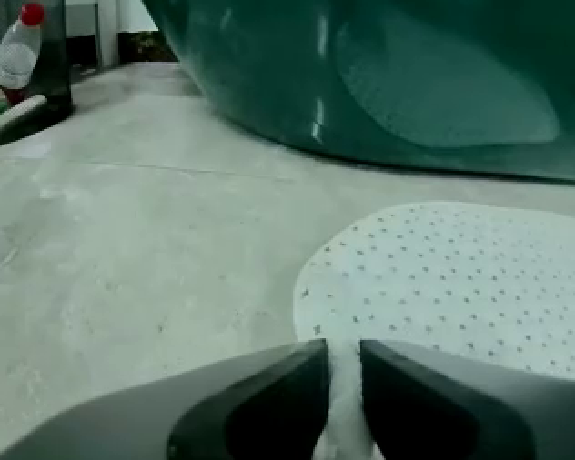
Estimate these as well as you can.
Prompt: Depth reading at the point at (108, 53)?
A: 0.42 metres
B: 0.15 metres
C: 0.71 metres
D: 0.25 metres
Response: C

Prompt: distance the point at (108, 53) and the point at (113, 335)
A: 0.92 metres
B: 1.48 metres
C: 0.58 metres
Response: A

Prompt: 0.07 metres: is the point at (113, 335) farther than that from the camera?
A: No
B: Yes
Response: B

